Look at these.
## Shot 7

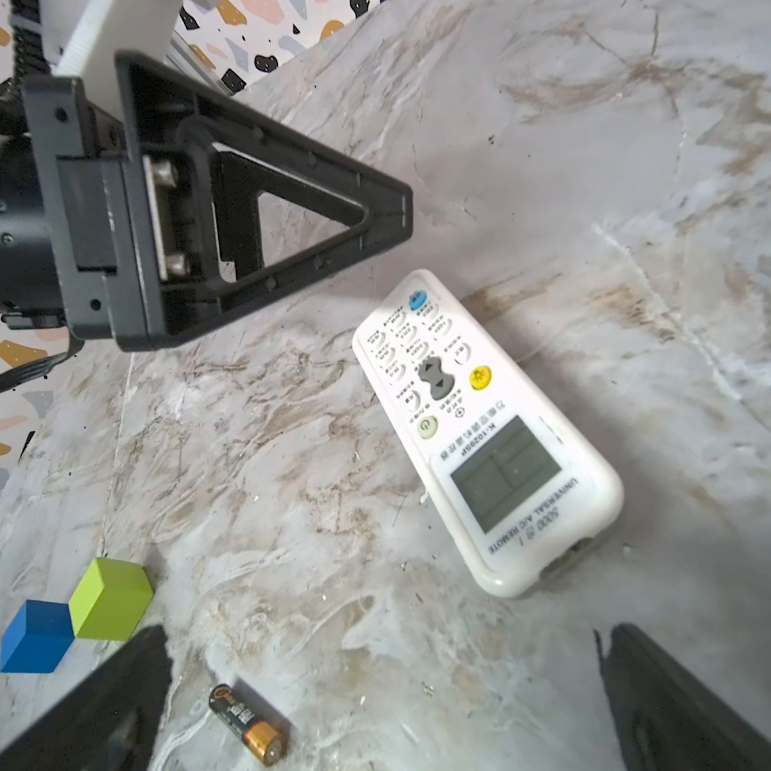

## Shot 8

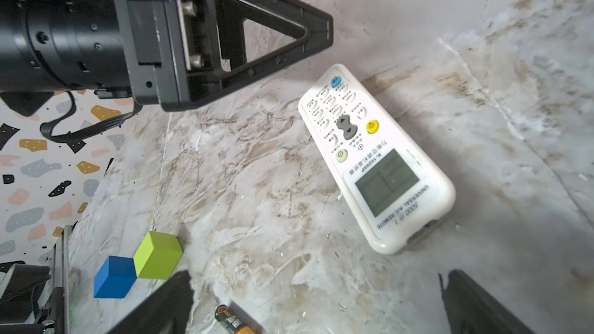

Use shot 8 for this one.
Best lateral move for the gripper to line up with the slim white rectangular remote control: right.
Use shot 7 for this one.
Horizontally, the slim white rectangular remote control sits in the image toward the right.
